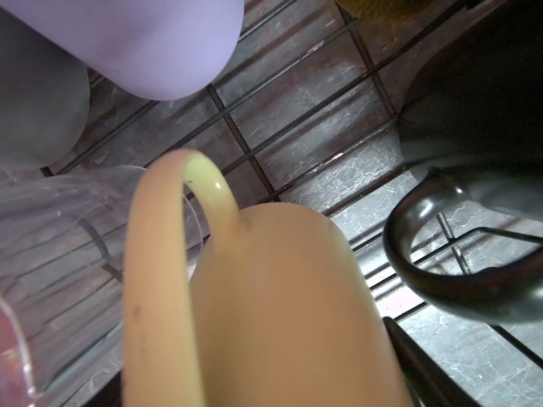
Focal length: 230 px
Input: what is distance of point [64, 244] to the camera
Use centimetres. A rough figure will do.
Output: Roughly 7 centimetres.
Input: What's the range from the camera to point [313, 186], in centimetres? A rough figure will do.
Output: Roughly 15 centimetres.
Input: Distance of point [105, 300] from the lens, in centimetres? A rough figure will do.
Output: Roughly 8 centimetres.
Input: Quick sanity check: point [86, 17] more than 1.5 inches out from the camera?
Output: Yes.
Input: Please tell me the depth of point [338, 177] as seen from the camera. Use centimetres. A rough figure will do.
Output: Roughly 15 centimetres.
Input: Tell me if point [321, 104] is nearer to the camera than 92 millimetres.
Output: No.
